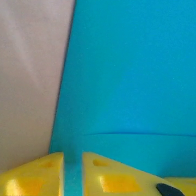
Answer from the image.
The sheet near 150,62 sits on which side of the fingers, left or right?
Right.

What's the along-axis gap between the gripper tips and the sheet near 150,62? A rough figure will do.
~3 cm.

